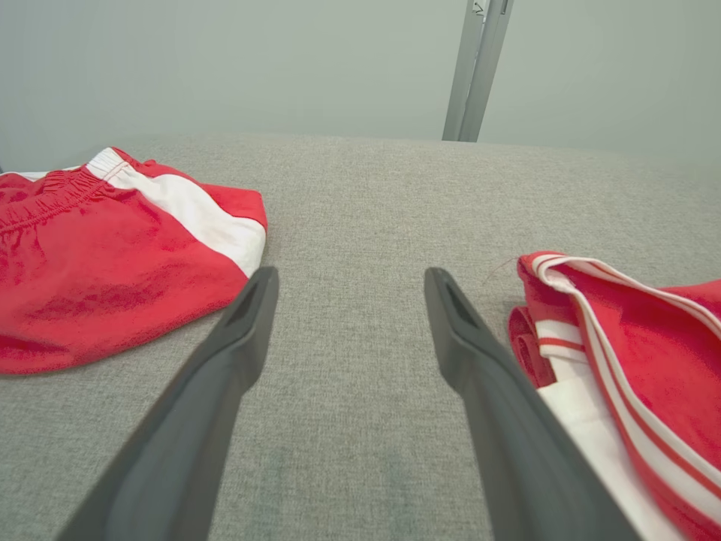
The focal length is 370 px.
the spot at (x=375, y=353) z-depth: 19 centimeters
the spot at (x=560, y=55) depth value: 63 centimeters
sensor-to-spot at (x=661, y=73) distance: 65 centimeters
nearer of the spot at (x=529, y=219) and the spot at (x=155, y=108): The spot at (x=529, y=219)
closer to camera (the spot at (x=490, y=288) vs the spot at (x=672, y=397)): The spot at (x=672, y=397)
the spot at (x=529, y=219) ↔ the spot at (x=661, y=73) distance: 63 centimeters
